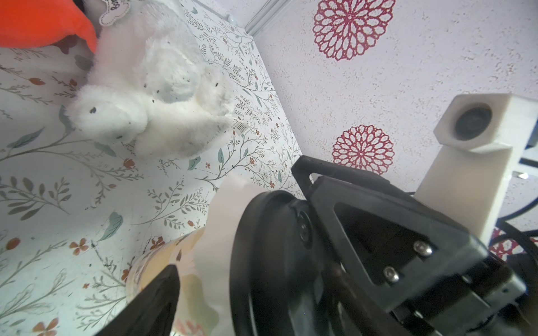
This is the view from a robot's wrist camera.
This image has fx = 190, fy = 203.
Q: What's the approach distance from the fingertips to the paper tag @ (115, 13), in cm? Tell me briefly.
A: Close to 16.9 cm.
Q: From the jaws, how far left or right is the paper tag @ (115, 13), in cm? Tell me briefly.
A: 14.0 cm left, more or less.
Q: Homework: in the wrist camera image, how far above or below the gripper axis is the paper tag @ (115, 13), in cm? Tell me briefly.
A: Around 13.1 cm up, I think.
